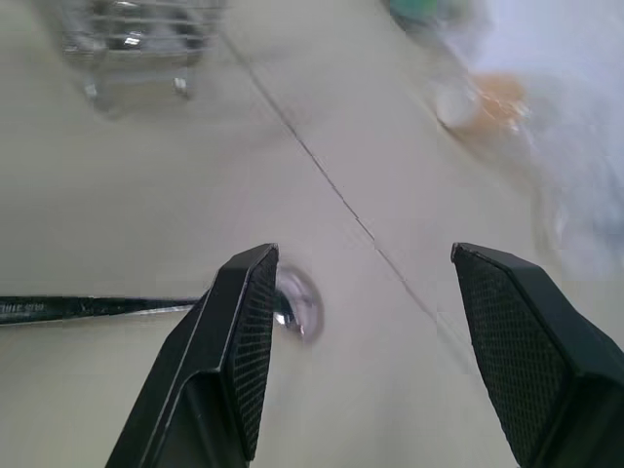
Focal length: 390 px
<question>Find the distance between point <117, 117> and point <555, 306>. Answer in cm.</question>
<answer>My estimate is 22.0 cm.</answer>
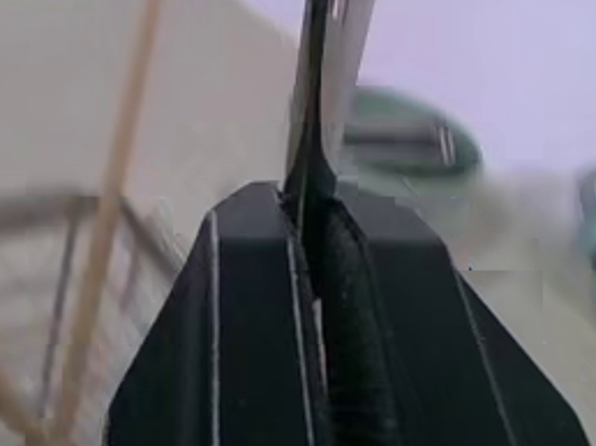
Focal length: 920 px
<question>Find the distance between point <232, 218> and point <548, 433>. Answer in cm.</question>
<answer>My estimate is 3.0 cm.</answer>
